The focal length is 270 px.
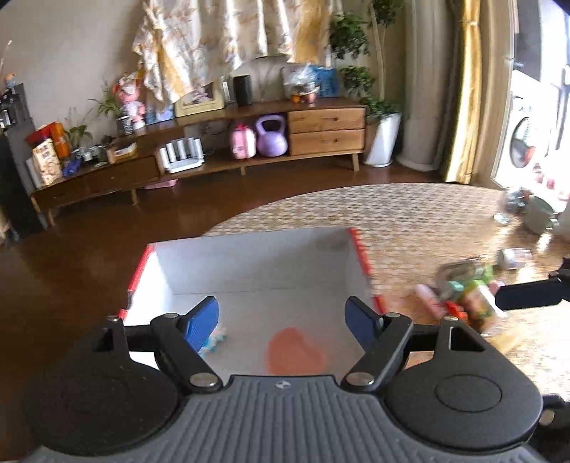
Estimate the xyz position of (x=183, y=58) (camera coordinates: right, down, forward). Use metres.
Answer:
(-0.633, -1.143, 1.341)

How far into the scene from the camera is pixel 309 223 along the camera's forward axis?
20.94 inches

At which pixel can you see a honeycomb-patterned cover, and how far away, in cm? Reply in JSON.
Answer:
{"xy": [410, 214], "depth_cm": 53.7}

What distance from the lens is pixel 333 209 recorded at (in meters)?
0.564

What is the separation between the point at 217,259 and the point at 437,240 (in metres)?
0.408

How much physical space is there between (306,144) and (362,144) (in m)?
0.388

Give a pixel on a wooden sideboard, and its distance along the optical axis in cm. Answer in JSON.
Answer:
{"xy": [214, 142], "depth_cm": 180.0}

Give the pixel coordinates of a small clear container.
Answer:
(515, 258)

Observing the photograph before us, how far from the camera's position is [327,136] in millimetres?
1595

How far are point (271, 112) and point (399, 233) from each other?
1.265m

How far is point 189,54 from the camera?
4.378ft

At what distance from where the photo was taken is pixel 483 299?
293mm

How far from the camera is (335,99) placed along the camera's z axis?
1.669 meters

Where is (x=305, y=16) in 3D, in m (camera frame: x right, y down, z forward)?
(0.145, -1.431, 1.291)

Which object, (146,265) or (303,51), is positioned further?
(303,51)

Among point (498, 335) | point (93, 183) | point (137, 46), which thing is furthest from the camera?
point (93, 183)

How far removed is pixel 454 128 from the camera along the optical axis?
138.7cm

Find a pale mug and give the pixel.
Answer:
(540, 216)

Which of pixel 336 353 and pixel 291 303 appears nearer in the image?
pixel 336 353

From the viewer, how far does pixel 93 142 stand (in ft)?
5.144

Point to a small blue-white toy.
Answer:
(216, 338)

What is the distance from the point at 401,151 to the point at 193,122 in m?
1.545
